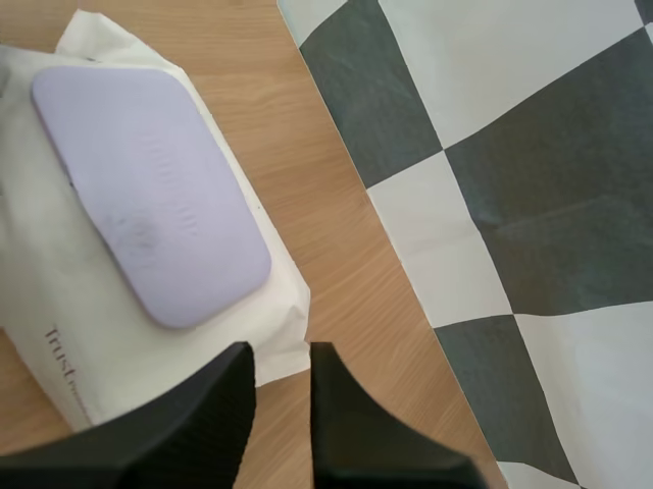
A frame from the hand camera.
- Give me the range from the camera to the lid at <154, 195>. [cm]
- 16.1 centimeters or so.
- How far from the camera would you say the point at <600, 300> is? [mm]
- Approximately 272 millimeters.
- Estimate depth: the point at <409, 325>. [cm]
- About 37.3 centimeters from the camera.
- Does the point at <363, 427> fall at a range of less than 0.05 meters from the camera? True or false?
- False.
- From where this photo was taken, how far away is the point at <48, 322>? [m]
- Its depth is about 0.142 meters.
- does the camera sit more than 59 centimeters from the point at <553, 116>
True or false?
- False.
